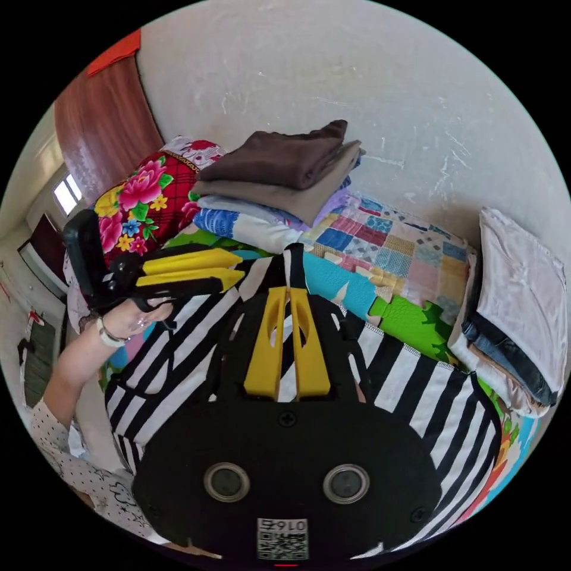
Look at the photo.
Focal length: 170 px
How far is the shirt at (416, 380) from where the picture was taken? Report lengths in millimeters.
219
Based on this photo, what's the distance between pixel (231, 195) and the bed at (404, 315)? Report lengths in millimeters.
504
